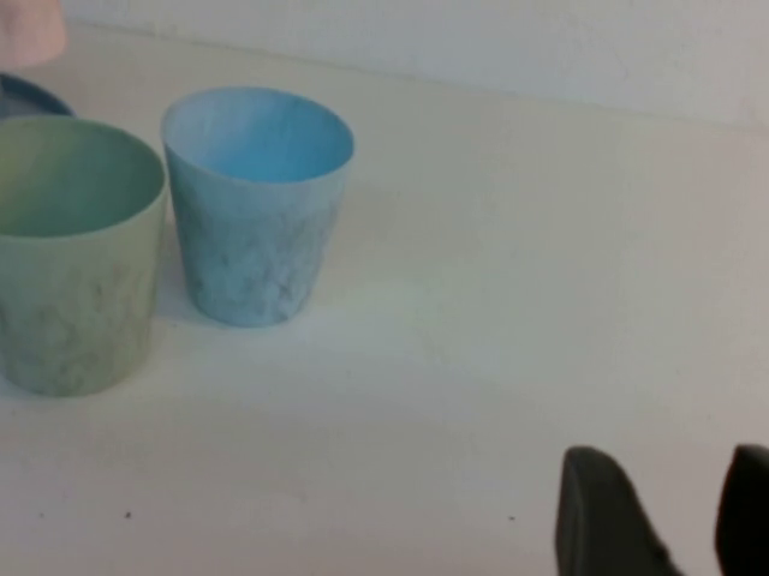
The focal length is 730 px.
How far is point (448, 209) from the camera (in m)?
0.452
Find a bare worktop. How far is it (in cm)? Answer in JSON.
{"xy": [505, 300], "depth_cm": 39.7}
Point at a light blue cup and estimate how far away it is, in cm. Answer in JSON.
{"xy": [257, 204], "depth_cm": 28.9}
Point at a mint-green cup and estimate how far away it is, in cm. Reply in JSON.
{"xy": [73, 252], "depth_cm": 24.2}
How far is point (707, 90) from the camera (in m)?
0.598
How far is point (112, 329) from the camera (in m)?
0.281
